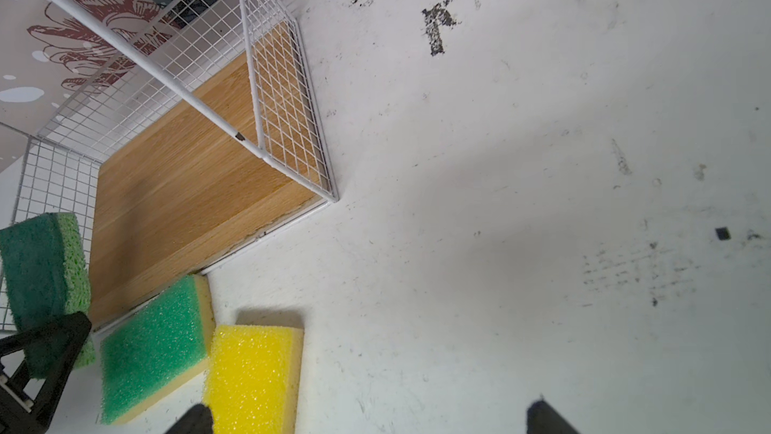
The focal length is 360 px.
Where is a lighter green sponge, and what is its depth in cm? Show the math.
Pixel: (154, 343)
Opposite edges: (101, 389), (213, 310)
Size in the image = √((213 - 101)² + (389 - 310)²) = 137 px
Actual size ≈ 12.1 cm
Distance = focal length · actual size / size in the image = 360 · 12.1 / 137 = 31.8 cm
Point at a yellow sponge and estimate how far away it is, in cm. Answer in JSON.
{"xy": [254, 399], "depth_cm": 23.7}
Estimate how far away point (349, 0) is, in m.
0.337
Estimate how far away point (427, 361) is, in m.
0.212
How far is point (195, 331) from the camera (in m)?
0.278
